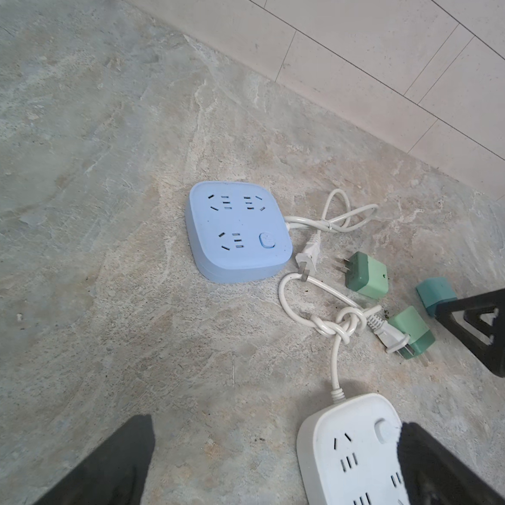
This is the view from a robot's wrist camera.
Relative to the blue square power strip seen at column 236, row 228, is the white square power strip seen at column 348, row 436 on the left or the right in the image?
right
To head to the blue square power strip seen at column 236, row 228, should the white square power strip seen at column 348, row 436 move down or up in the image?
up
If someone dragged the white square power strip seen at column 348, row 436 to the green plug seen at column 365, row 276, would that drag bring the object closer to the camera or farther from it?
farther
Tell me: left or right, which way does the green plug seen at column 365, row 276 have to move in this photo to be in line with the gripper?
left
To place the white square power strip seen at column 348, row 436 at the green plug seen at column 365, row 276, would a person move it down or up in the picture?
up
